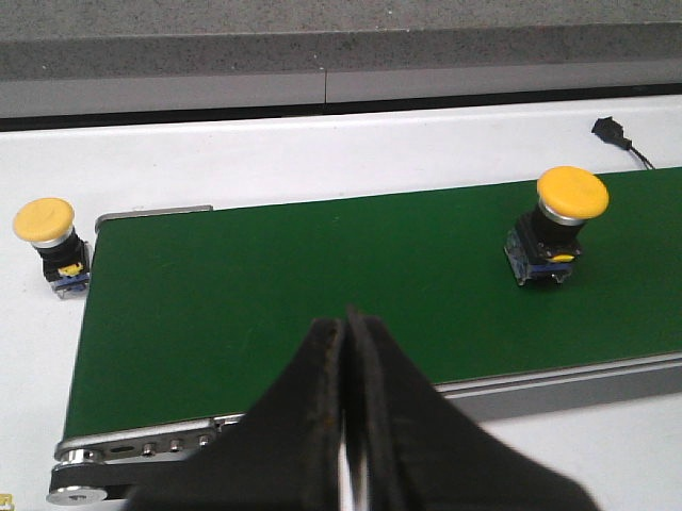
How far into the scene is the surface at (336, 142), counting from the camera? Measure in cm.
52.9
Compute the depth of the surface at (491, 456) in camera coordinates. Measure in cm.
6.5
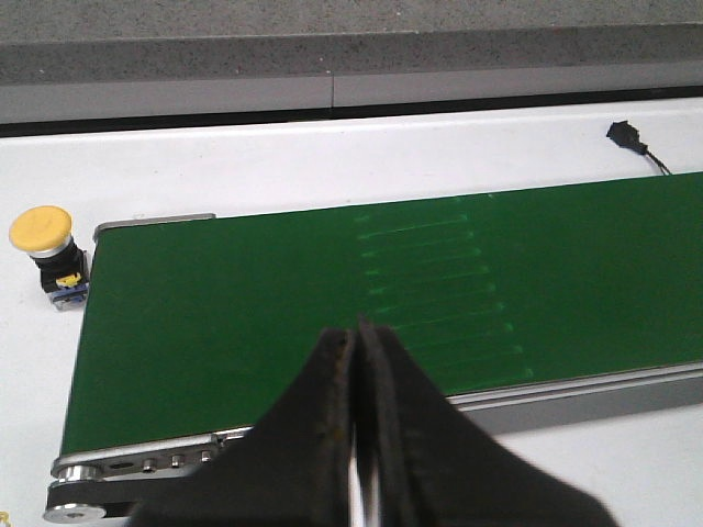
How far into the scene is the surface at (230, 248), counting from the camera? Measure in cm.
35.7
Compute the depth of the surface at (359, 337) in camera coordinates. Measure in cm.
11.2
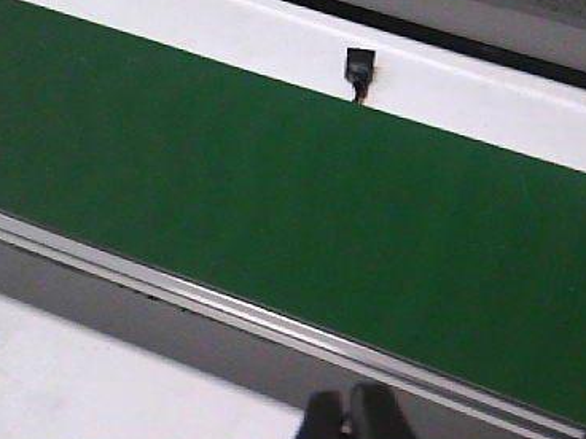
How far into the scene is the surface at (289, 438), counting from the camera? Measure in cm.
37.5
Compute the depth of the surface at (367, 353) in camera coordinates. Measure in cm.
32.8
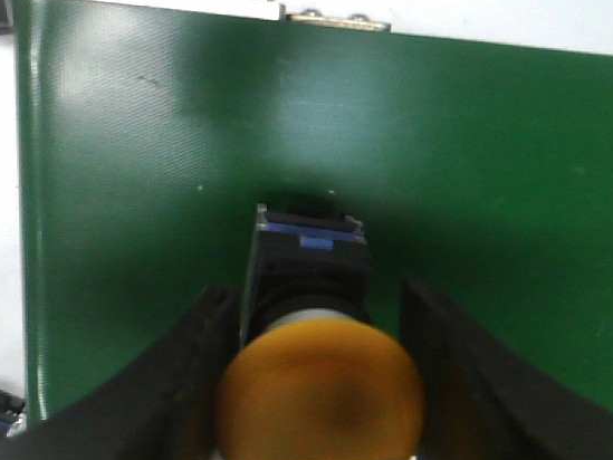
How far into the scene is the surface at (49, 453), counting from the camera? Measure in cm.
6.4
Compute the depth of the surface at (540, 285) in camera coordinates. Measure in cm.
19.6
